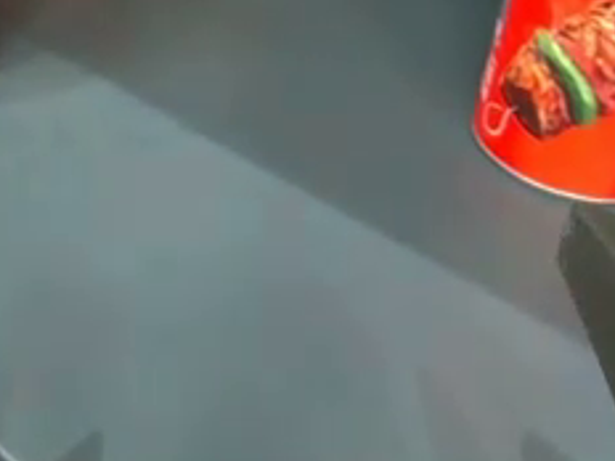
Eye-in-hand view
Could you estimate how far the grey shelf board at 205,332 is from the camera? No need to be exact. Approximately 25 cm.
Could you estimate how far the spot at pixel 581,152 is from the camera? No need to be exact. Approximately 29 cm.
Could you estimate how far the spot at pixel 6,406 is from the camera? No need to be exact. Approximately 22 cm.
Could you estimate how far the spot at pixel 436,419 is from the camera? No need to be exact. Approximately 23 cm.
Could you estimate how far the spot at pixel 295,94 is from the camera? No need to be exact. Approximately 34 cm.
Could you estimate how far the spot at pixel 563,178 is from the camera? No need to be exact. Approximately 30 cm.
